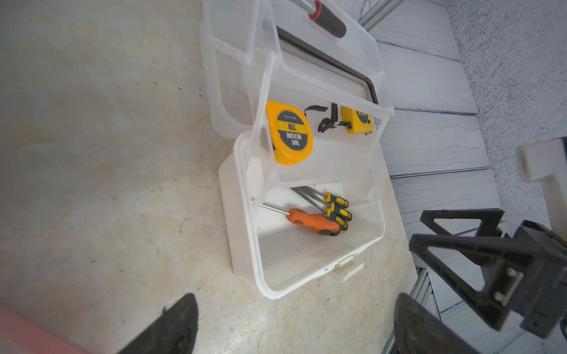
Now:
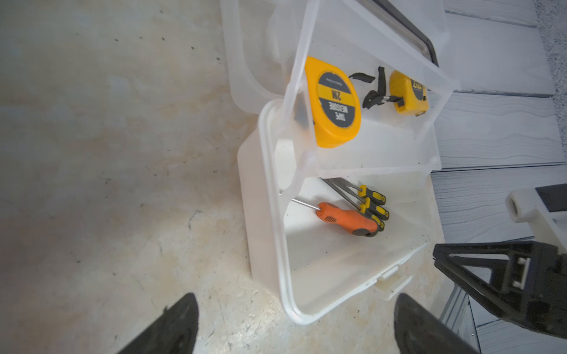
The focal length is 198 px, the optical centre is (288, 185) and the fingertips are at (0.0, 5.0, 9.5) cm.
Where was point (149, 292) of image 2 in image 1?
[149, 284]
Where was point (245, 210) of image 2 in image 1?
[226, 216]
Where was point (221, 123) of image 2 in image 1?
[204, 147]
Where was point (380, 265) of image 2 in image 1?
[339, 255]
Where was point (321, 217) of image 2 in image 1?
[291, 221]
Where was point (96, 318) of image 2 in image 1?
[107, 305]
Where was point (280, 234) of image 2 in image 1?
[252, 229]
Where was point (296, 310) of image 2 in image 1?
[267, 288]
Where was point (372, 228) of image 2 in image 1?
[334, 229]
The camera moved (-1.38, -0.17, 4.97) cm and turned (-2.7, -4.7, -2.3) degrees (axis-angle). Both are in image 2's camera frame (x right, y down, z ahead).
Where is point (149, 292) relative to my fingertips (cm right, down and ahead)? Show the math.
Same point in image 1: (149, 284)
Lens distortion: small
Without the rotation = (149, 284) rotated by (2.7, 4.7, 2.3) degrees = (171, 263)
Shift in y = 263 − 292 = -29 px
Pixels from centre = 263 − 185 = 78 px
Depth = (focal length × move down − pixels from centre × move ahead) / shift = (198 × (-0.17) − 78 × 4.97) / (-29) = (-33.66 − 387.66) / (-29) = -421.32 / (-29) = 14.5 cm
Right of the camera ≈ -10.2 cm
Down from the camera ≈ 7.3 cm
From the fingertips = (right, down, depth) − fingertips = (-10.2, 7.3, 14.5) − (0.0, 5.0, 9.5) = (-10.2, 2.3, 5.0) cm
Between the fingers? no
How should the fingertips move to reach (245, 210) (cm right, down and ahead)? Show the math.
Same point in image 1: (226, 216)
Lens distortion: small
Without the rotation = (226, 216) rotated by (2.7, 4.7, 2.3) degrees = (243, 204)
Shift in y = 204 − 210 = -6 px, too small to triangulate
Depth by eye ≈ 18.6 cm
Right of the camera ≈ -4.0 cm
Down from the camera ≈ 2.2 cm
From the fingertips = (right, down, depth) − fingertips = (-4.0, 2.2, 18.6) − (0.0, 5.0, 9.5) = (-4.0, -2.8, 9.1) cm
Between the fingers? no
